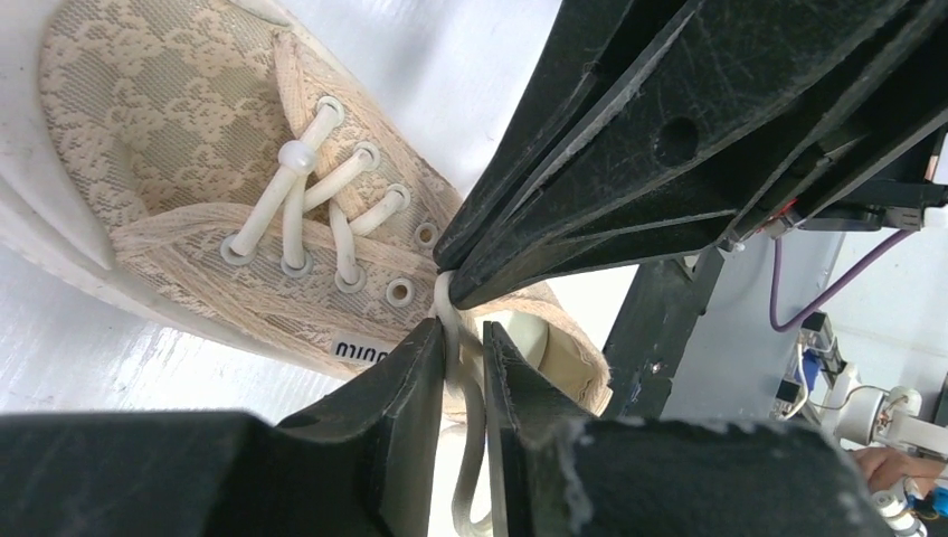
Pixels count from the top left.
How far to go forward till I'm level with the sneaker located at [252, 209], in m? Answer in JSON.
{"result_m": 0.012}

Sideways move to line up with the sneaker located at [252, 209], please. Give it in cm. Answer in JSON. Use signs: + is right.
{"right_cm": -5.6}

